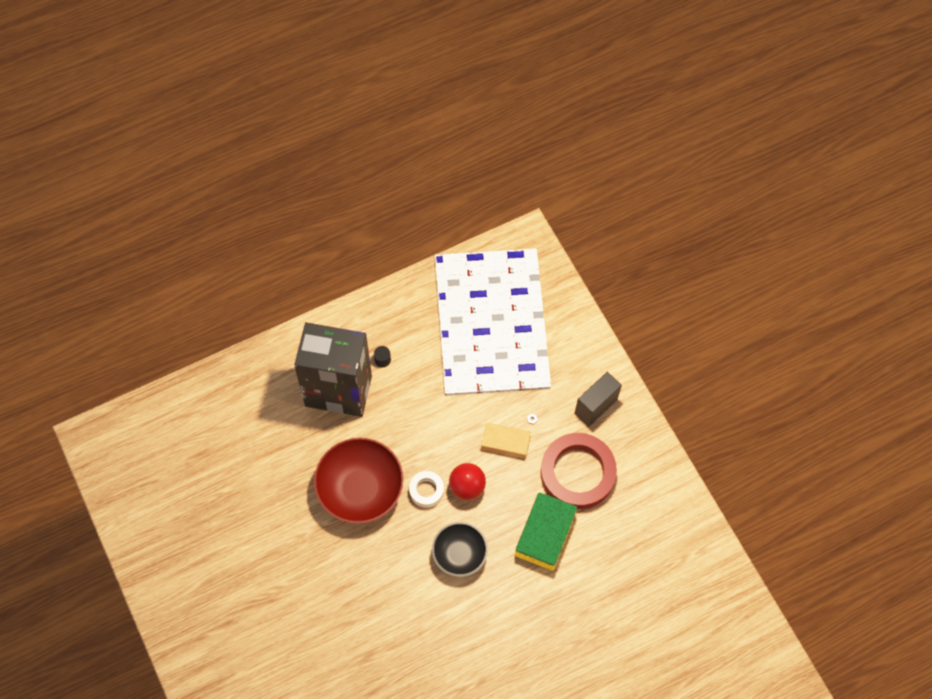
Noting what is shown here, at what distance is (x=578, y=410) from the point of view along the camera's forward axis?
2.172 meters

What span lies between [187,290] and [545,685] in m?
1.511

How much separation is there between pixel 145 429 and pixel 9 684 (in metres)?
0.964

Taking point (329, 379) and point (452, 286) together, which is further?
point (452, 286)

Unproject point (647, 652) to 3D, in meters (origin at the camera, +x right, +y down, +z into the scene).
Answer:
(0.264, 0.440, 2.053)

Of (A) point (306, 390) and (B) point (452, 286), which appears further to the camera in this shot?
(B) point (452, 286)

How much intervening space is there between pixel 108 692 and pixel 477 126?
152.5 cm

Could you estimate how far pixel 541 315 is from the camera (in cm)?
225.1

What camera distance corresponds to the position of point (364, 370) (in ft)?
6.938

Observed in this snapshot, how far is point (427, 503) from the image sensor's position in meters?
2.118

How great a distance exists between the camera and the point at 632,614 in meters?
2.074

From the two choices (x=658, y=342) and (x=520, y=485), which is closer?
(x=520, y=485)

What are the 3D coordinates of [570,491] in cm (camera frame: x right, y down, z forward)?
(15.7, 21.3, 212.3)

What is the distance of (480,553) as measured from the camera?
82.55 inches

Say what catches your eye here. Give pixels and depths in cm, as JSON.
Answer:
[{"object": "cap", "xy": [382, 356], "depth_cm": 220.2}]

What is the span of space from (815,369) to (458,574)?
1354 millimetres

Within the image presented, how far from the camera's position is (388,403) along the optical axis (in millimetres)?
2201

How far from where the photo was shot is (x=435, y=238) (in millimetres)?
3252
